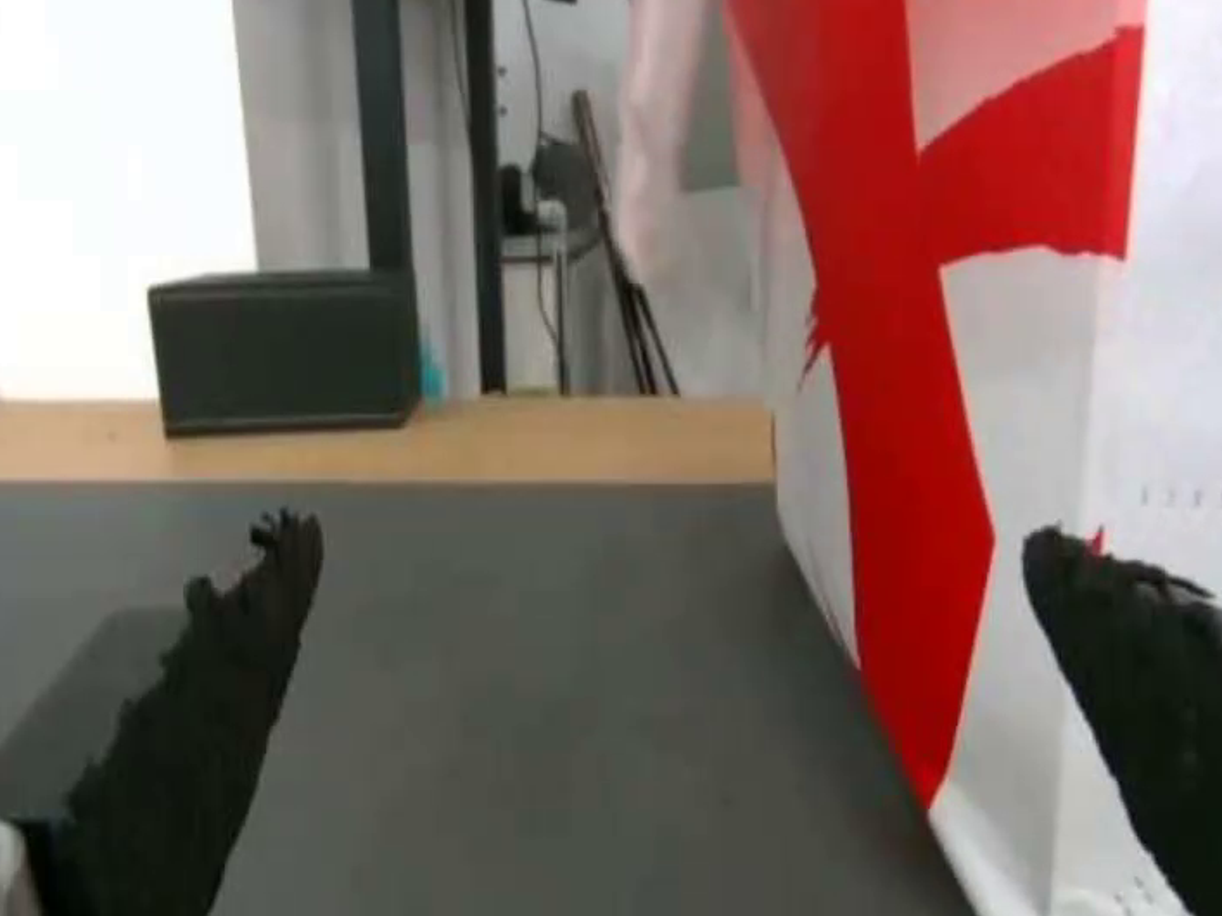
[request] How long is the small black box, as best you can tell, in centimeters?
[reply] 21.6
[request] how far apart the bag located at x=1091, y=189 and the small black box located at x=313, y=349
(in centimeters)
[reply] 64.4
